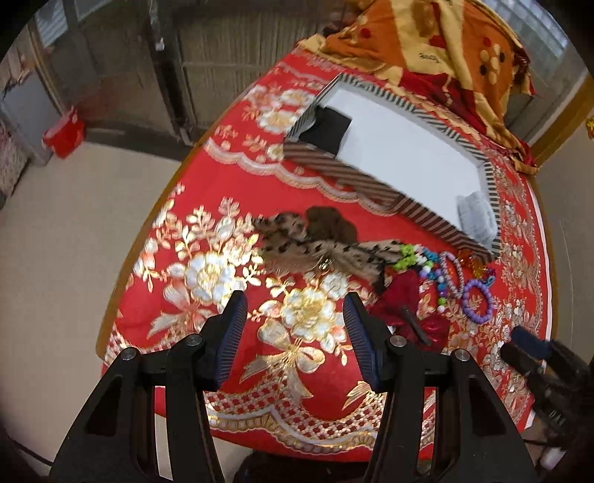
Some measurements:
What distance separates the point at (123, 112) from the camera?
101.5 cm.
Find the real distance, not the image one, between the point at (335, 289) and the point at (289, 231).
9.0 cm.
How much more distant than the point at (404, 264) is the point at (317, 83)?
13.2 cm.
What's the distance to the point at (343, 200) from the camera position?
26.1 cm.
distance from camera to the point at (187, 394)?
5.2 cm.
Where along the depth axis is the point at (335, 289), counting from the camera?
22.2 cm.
